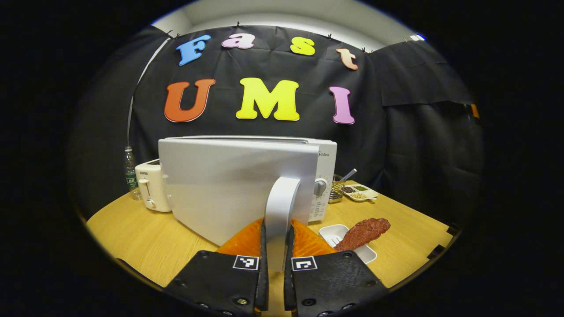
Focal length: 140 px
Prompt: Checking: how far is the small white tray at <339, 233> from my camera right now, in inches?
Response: That's 10.0 inches.

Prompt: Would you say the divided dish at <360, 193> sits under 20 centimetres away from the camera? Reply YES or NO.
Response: NO

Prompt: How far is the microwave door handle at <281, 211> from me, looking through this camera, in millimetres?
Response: Close to 104 millimetres.

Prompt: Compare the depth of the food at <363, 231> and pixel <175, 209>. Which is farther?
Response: Looks like pixel <175, 209>.

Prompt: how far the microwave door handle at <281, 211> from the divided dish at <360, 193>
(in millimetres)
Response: That's roughly 516 millimetres.

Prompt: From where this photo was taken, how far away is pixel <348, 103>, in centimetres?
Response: The depth is 74.0 centimetres.

